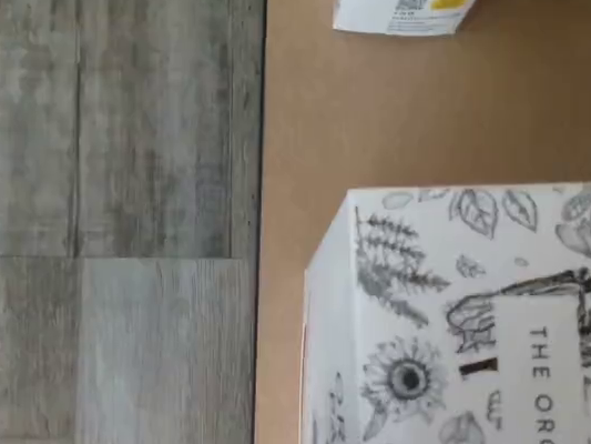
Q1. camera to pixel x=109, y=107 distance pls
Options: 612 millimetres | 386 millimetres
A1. 386 millimetres

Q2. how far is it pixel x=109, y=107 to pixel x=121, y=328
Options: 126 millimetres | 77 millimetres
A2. 126 millimetres

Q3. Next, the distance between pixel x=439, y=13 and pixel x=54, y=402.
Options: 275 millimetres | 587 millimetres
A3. 275 millimetres

